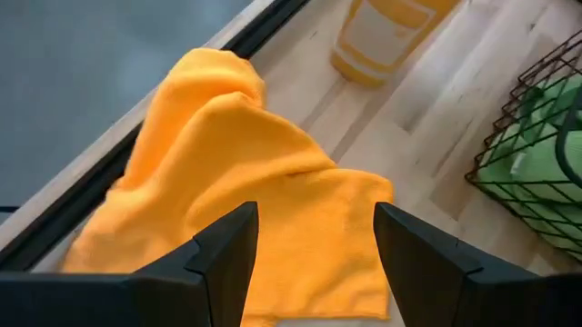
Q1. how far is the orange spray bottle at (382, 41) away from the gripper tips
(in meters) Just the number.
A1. 0.207

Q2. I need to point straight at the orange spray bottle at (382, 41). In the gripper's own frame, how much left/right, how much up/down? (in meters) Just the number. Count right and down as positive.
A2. [0.067, -0.071]

